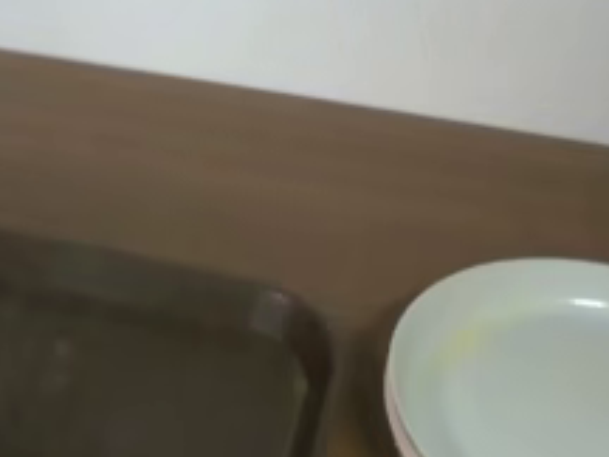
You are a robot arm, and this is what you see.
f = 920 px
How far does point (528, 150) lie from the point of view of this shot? roughly 592 millimetres
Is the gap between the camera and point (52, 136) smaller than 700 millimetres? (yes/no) yes
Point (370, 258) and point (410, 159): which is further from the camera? point (410, 159)
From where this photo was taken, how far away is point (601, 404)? roughly 372 millimetres
